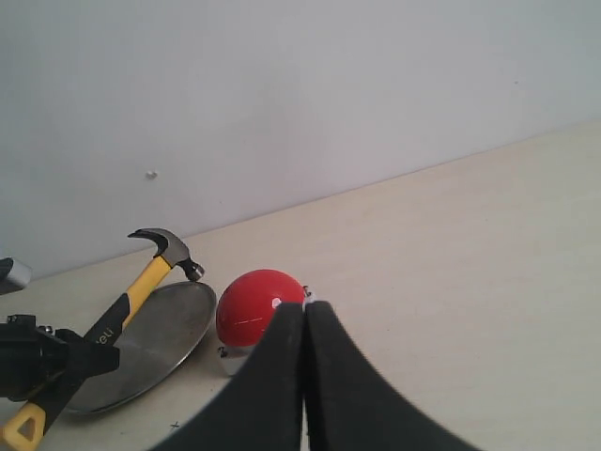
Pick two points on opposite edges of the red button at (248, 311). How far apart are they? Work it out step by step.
Actual size: about 9.0 cm
Edges: (219, 341), (286, 274)
Size in the image = sqrt((286 - 219)^2 + (341 - 274)^2) = 95 px
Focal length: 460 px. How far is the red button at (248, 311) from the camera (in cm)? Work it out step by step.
Depth = focal length * actual size / size in the image = 460 * 9.0 / 95 = 43.6 cm
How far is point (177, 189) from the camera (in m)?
0.760
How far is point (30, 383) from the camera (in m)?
0.357
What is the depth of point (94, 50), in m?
0.653
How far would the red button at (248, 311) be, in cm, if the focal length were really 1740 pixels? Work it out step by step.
Depth = focal length * actual size / size in the image = 1740 * 9.0 / 95 = 164.8 cm
